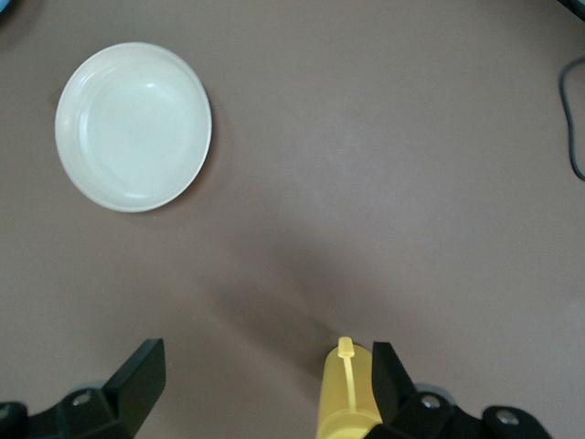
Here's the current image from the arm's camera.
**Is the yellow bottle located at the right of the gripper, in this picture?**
Yes.

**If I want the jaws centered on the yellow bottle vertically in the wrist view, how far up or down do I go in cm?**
Down by 9.0 cm.

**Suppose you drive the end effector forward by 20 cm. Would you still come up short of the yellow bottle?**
No.

